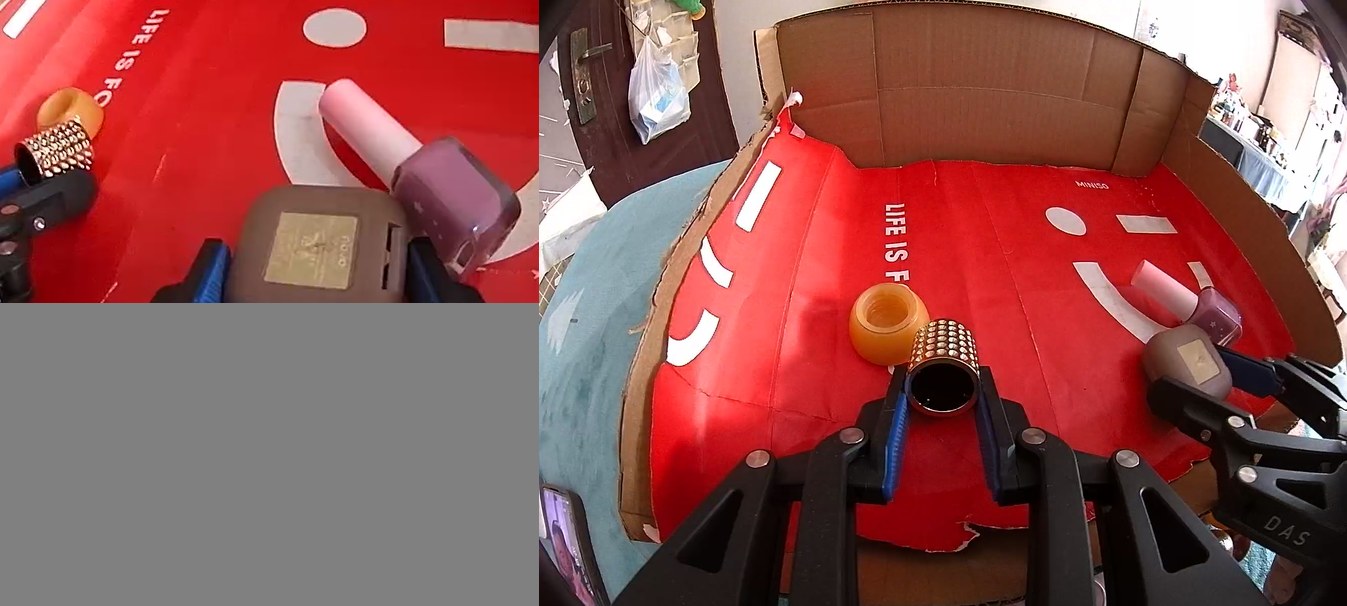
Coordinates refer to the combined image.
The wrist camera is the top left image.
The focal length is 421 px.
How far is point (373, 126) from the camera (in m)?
0.136
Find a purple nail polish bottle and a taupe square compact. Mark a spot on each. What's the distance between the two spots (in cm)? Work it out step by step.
Purple nail polish bottle: at (423, 176), depth ≈ 11.2 cm
Taupe square compact: at (318, 266), depth ≈ 10.7 cm
Gap across the image ≈ 3.7 cm
Depth gap = 11.2 − 10.7 = 0.5 cm
Straight-line distance = √(gap across the image² + depth gap²) = √(3.7² + 0.5²) = 3.7 cm
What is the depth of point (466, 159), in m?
0.113
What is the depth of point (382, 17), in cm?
21.1
